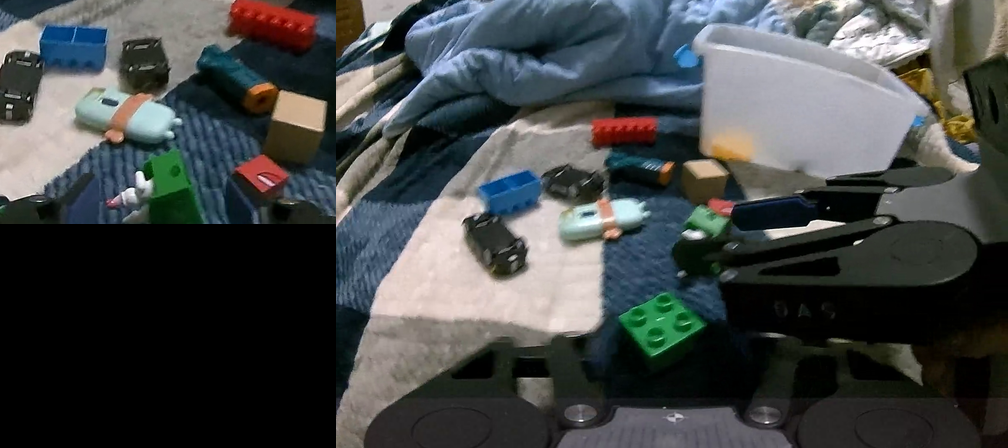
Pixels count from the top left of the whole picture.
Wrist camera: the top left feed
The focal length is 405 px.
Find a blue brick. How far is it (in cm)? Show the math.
Pixel: (73, 46)
Edge pixels: (39, 46), (106, 50)
Span in the image = √((106 − 39)² + (50 − 46)²) = 67 px
Physical span ≈ 4.9 cm
Distance = focal length × physical span ÷ span in the image = 405 × 4.9 ÷ 67 = 29.6 cm
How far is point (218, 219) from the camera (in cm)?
18.7
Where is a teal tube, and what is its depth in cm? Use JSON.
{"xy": [235, 77], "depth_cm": 25.5}
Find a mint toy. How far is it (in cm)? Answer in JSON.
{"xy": [127, 118], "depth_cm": 22.7}
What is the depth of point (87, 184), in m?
0.12
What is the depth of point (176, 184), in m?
0.16
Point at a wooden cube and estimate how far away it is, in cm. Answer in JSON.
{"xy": [294, 126], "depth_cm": 20.8}
